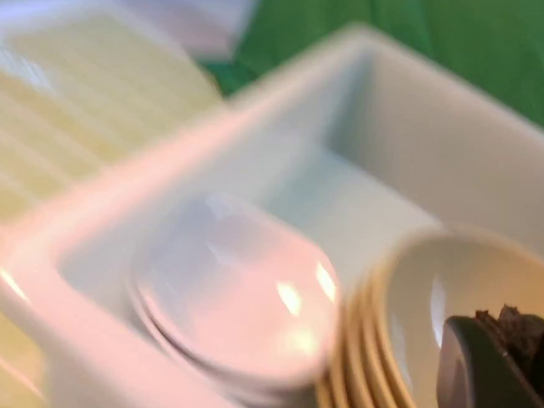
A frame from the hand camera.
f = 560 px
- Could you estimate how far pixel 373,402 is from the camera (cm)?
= 28.7
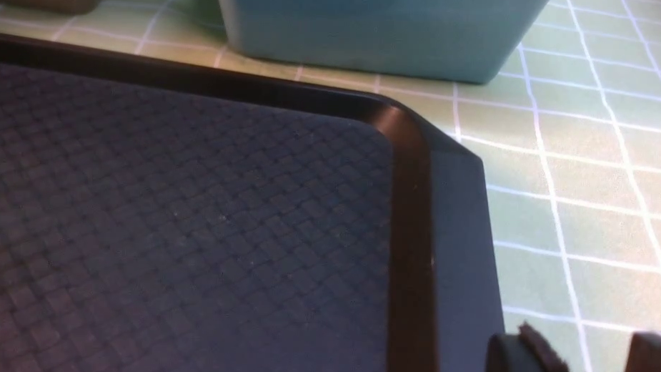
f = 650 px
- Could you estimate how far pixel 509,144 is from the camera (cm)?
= 33.6
